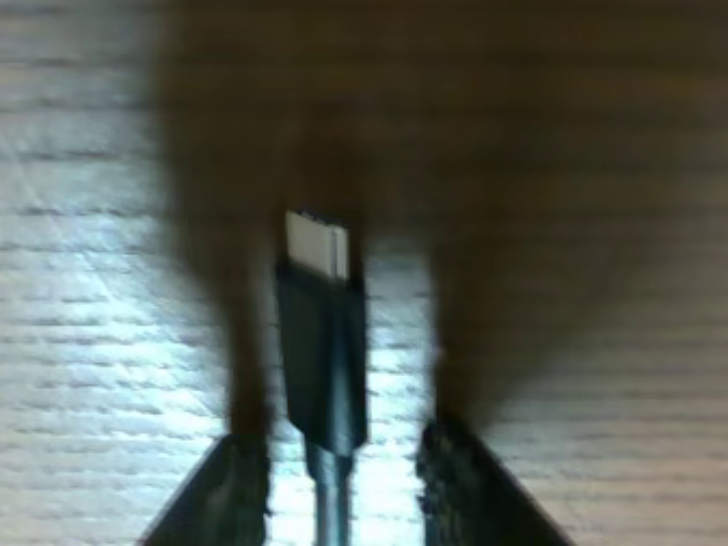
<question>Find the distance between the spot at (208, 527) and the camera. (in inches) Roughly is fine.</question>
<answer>3</answer>
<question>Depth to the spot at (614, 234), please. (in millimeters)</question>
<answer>80</answer>
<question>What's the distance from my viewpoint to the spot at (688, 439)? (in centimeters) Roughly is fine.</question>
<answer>10</answer>
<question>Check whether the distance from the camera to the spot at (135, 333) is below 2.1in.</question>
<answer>no</answer>
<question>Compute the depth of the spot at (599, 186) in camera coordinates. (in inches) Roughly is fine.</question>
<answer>3</answer>
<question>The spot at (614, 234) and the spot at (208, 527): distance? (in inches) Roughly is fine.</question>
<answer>2</answer>
